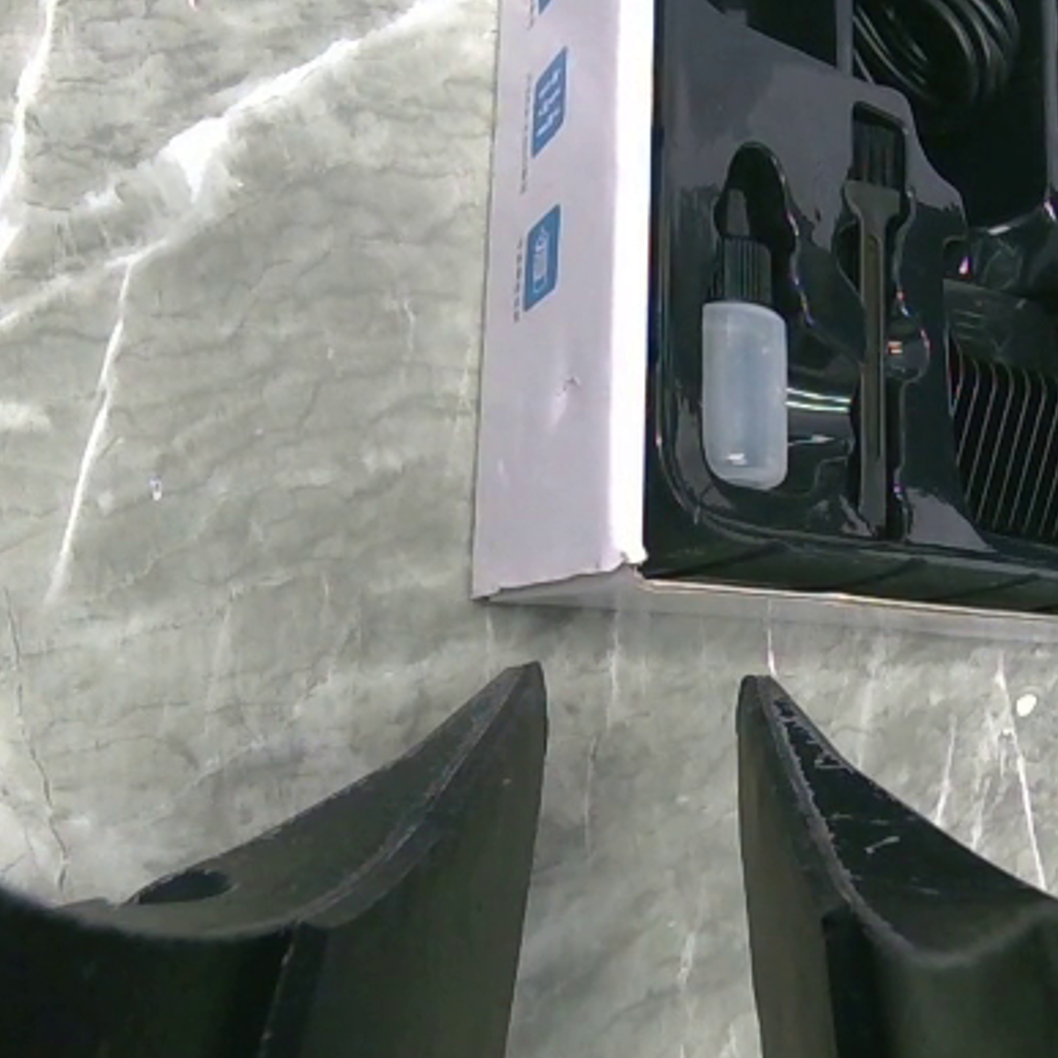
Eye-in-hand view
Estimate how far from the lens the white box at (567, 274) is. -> Roughly 18.0 centimeters.
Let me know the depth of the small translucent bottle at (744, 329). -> Close to 18.6 centimeters.
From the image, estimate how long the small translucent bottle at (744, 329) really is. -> Somewhere around 5.2 centimeters.
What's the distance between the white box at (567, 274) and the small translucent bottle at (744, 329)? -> Just about 3.2 centimeters.
